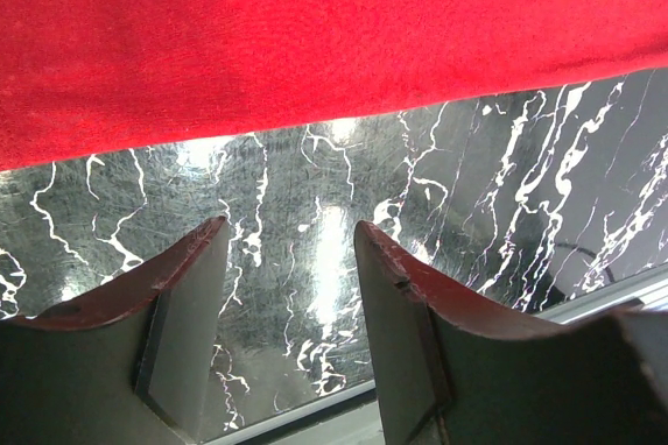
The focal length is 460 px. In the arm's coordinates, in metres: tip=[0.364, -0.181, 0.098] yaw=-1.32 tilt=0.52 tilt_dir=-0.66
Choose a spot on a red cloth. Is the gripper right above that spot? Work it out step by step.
Red cloth: pixel (99, 19)
Spot straight below the gripper: (218, 123)
Error right in the image ~ -0.042 m
Error up in the image ~ 0.052 m
Image right, in the arm's axes = (cos(yaw), sin(yaw)) = (cos(-1.32), sin(-1.32)) = (0.248, -0.969)
Image up, in the arm's axes = (-sin(yaw), cos(yaw)) = (0.969, 0.248)
Move = error right * image right + error up * image up = -0.042 * (0.248, -0.969) + 0.052 * (0.969, 0.248) = (0.040, 0.054) m
Target = tip + move = (0.364, -0.181) + (0.040, 0.054) = (0.404, -0.127) m
Length of the move = sqrt(0.040**2 + 0.054**2) = 0.067 m
Lined up (within 0.02 m)? 0.067 >= 0.02, so no
